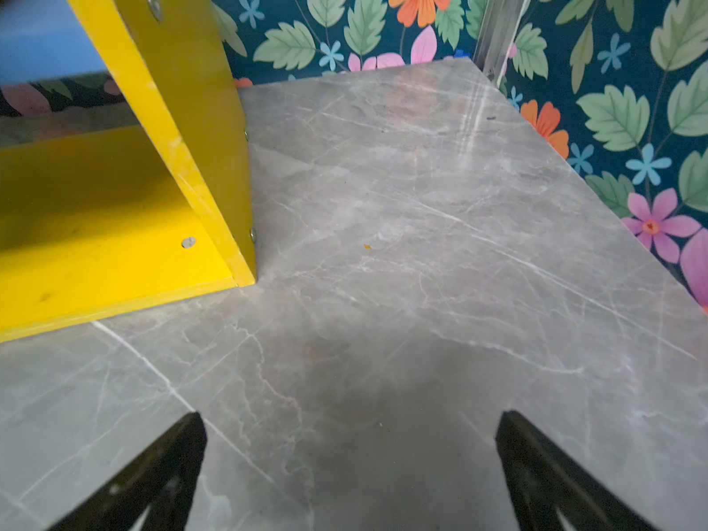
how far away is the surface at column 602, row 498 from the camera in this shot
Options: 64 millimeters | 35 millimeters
64 millimeters
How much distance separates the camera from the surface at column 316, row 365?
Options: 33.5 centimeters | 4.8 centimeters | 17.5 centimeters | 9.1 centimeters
17.5 centimeters
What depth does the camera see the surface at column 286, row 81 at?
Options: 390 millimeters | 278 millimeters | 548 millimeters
390 millimeters
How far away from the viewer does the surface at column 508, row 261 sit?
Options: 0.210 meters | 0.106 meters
0.210 meters
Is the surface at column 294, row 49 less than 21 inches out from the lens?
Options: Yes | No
Yes
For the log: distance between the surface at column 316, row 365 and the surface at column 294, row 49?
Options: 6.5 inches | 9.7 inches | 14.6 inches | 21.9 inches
14.6 inches
